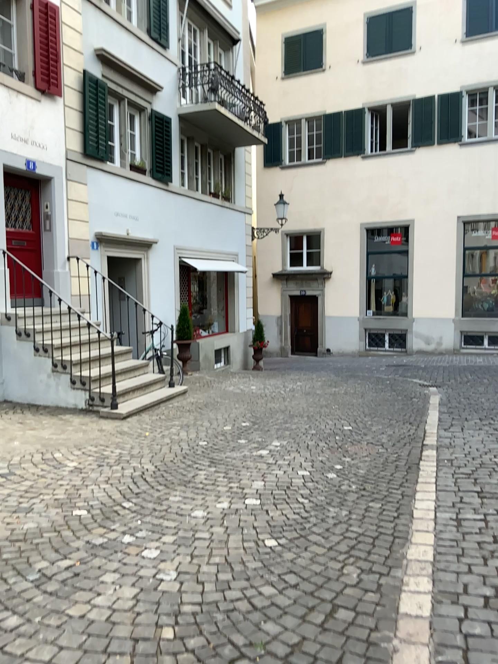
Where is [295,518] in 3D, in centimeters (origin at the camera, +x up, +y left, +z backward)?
(-126, -31, -368)

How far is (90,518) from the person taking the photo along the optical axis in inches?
143

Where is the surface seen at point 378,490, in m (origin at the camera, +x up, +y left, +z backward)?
(-1.24, -0.99, -4.25)

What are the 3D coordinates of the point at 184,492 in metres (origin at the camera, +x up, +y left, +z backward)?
(-1.23, 0.50, -4.15)

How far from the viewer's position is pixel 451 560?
3.04 metres

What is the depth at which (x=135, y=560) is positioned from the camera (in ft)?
9.94

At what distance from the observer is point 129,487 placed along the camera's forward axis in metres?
4.27

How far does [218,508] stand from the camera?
384 centimetres

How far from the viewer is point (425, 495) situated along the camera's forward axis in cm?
414

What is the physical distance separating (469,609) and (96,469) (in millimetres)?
3200

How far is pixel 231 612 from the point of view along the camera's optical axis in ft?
8.30

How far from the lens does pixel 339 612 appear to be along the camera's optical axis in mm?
2549

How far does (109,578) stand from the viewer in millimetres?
2818

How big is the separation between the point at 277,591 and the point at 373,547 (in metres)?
0.79
